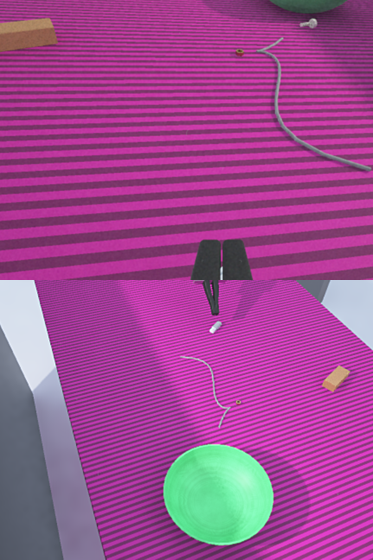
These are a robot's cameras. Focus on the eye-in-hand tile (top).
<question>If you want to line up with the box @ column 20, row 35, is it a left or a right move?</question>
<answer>Left</answer>
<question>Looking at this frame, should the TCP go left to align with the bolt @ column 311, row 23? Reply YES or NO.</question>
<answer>NO</answer>
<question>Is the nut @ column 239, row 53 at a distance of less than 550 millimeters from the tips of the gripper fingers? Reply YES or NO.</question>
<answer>YES</answer>
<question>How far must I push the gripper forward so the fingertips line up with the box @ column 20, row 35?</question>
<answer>22.5 centimeters</answer>
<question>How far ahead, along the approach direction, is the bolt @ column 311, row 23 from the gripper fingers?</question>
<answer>36.5 centimeters</answer>
